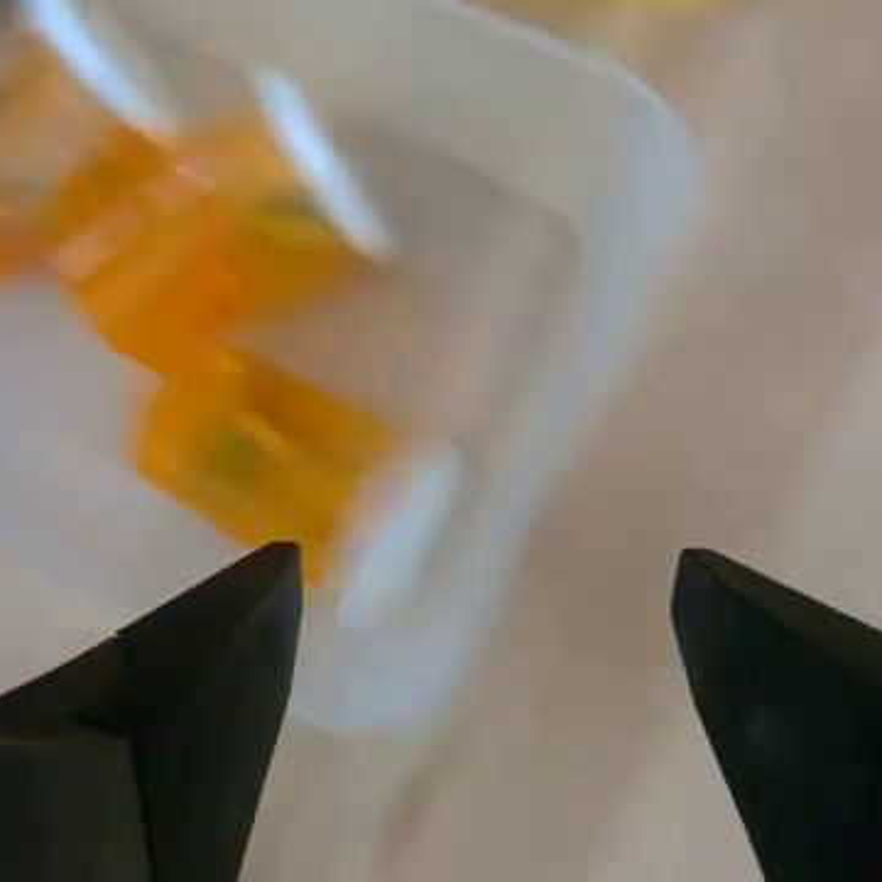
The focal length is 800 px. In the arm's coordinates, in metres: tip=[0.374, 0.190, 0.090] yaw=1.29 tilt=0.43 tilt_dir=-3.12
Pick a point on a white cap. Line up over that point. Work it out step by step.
White cap: at (403, 510)
Going straight down, the gripper lands at: (509, 547)
Offset right in the picture ≈ -0.027 m
Offset up in the picture ≈ 0.009 m
Picture right, in the arm's axes = (cos(yaw), sin(yaw)) = (cos(1.29), sin(1.29)) = (0.277, 0.961)
Picture up, in the arm's axes = (-sin(yaw), cos(yaw)) = (-0.961, 0.277)
Move = offset right · picture right + offset up · picture up = -0.027 · (0.277, 0.961) + 0.009 · (-0.961, 0.277) = (-0.016, -0.023) m
New position = tip + move = (0.374, 0.190) + (-0.016, -0.023) = (0.358, 0.167) m
Distance to move = √((-0.016)² + (-0.023)²) = 0.028 m
Lined up before the move (within 0.02 m)? 0.028 ≥ 0.02, so no
